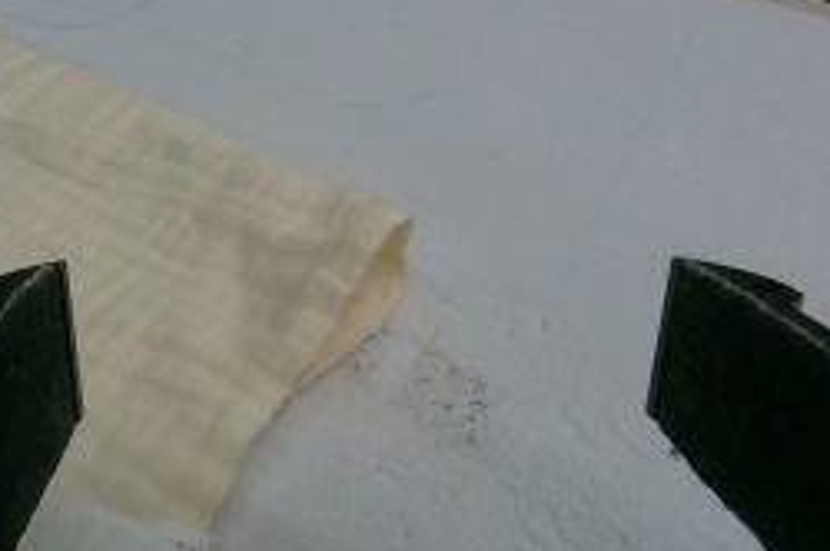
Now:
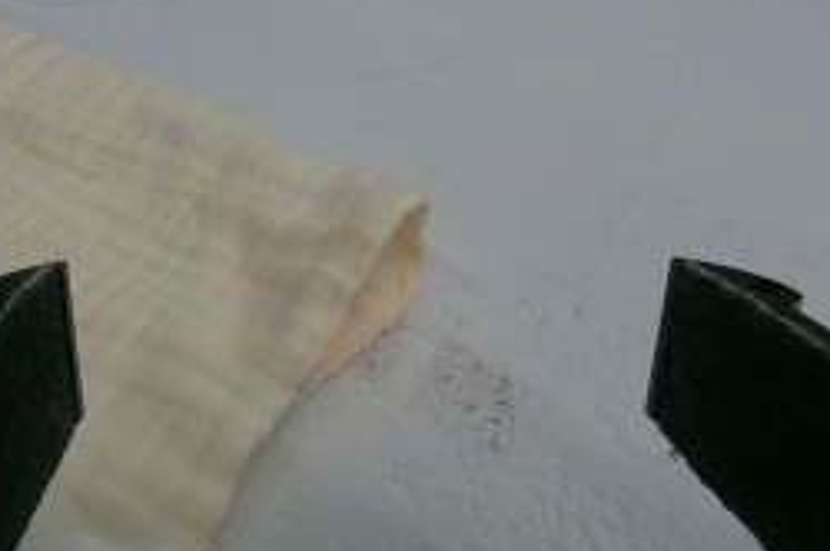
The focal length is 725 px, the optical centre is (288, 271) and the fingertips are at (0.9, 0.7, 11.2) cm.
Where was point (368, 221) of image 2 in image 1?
[360, 233]
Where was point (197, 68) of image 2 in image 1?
[193, 91]
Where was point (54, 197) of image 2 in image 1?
[59, 205]
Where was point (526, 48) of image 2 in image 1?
[495, 87]
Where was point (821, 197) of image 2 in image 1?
[759, 229]
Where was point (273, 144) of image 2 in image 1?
[270, 162]
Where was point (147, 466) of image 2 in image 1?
[154, 450]
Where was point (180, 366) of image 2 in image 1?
[184, 361]
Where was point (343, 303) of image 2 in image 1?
[336, 307]
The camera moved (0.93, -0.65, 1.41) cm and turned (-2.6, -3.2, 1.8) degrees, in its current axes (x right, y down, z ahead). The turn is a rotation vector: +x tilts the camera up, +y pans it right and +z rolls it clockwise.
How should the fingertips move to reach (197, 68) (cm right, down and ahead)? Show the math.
Match in image 1: (193, 91)
Lens distortion: small
Corrected for the turn = (193, 91) rotated by (2.6, 3.2, -1.8) degrees = (227, 59)
Parallax in x = 227 - 197 = 30 px
Pixels from centre = 227 - 288 = -61 px
Depth = (focal length * move right - pixels from centre * move ahead) / parallax = (725 * 0.93 - (-61) * 1.41) / 30 = (674.25 - (-86.01)) / 30 = 760.26 / 30 = 25.3 cm
Right of the camera = (x - centre x) * depth / focal length = (197 - 288) * 25.3 / 725 = -3.2 cm
Down from the camera = (y - centre y) * depth / focal length = (68 - 271) * 25.3 / 725 = -7.1 cm
From the fingertips = (right, down, depth) - fingertips = (-3.2, -7.1, 25.3) - (0.9, 0.7, 11.2) = (-4.1, -7.8, 14.1) cm
Would closing now pinch that exact spot? no
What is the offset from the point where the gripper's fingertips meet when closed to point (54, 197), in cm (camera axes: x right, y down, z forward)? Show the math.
Match in image 1: (59, 205)
Lens distortion: small
Corrected for the turn = (59, 205) rotated by (2.6, 3.2, -1.8) degrees = (99, 180)
Parallax in x = 99 - 54 = 45 px
Pixels from centre = 99 - 288 = -189 px
Depth = (focal length * move right - pixels from centre * move ahead) / parallax = (725 * 0.93 - (-189) * 1.41) / 45 = (674.25 - (-266.49)) / 45 = 940.74 / 45 = 20.9 cm
Right of the camera = (x - centre x) * depth / focal length = (54 - 288) * 20.9 / 725 = -6.7 cm
Down from the camera = (y - centre y) * depth / focal length = (197 - 271) * 20.9 / 725 = -2.1 cm
From the fingertips = (right, down, depth) - fingertips = (-6.7, -2.1, 20.9) - (0.9, 0.7, 11.2) = (-7.6, -2.8, 9.7) cm
Would closing now pinch that exact spot? no
